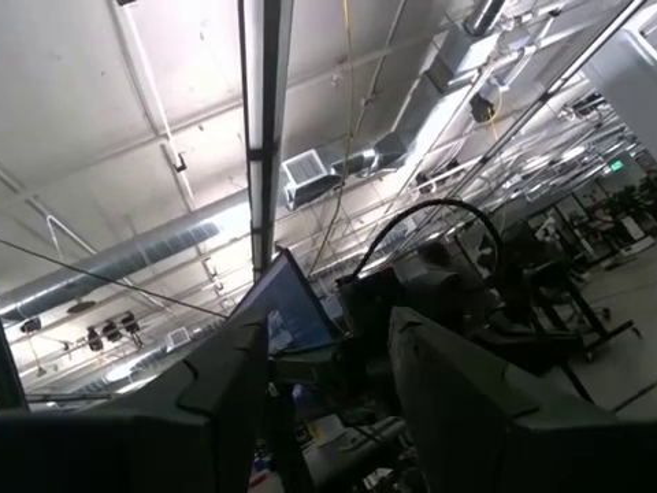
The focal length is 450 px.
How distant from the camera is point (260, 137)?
2.345m

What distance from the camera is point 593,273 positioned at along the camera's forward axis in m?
5.214

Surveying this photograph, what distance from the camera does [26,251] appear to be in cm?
311.2

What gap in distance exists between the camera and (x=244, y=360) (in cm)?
7.4

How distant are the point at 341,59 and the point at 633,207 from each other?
4149 mm

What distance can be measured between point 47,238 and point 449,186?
4.310 m

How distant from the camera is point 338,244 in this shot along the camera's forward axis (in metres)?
5.379

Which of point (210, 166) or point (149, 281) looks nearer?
point (210, 166)

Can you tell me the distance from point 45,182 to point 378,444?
266.0 cm

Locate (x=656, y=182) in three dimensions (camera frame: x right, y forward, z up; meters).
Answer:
(3.743, 5.375, 0.731)

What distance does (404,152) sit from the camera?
4.373 m

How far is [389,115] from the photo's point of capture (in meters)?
4.126

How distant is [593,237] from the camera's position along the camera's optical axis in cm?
531.6

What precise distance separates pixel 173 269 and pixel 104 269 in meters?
1.169

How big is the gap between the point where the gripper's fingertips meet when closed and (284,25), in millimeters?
1824

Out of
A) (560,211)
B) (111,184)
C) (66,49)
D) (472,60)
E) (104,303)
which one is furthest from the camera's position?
(560,211)

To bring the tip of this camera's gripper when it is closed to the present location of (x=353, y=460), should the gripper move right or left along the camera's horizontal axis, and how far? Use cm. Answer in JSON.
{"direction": "right", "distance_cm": 6.4}

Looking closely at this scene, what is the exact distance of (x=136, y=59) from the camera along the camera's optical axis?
2.279m

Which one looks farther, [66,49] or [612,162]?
[612,162]

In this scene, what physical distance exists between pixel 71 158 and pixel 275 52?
1650 mm

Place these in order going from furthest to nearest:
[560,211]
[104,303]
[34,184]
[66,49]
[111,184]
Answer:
[560,211] → [104,303] → [111,184] → [34,184] → [66,49]

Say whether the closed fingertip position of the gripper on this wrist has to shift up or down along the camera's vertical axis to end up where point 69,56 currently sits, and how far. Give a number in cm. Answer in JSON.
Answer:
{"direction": "up", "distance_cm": 96.6}

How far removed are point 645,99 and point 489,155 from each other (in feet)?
4.915

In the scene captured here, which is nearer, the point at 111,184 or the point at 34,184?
the point at 34,184

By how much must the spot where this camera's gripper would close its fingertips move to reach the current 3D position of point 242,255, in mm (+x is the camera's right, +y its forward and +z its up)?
(-1003, 4968, -84)

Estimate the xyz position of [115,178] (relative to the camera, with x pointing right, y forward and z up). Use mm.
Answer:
(-1510, 3002, 481)

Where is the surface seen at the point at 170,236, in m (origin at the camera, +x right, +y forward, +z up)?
(-1.321, 3.579, 0.086)
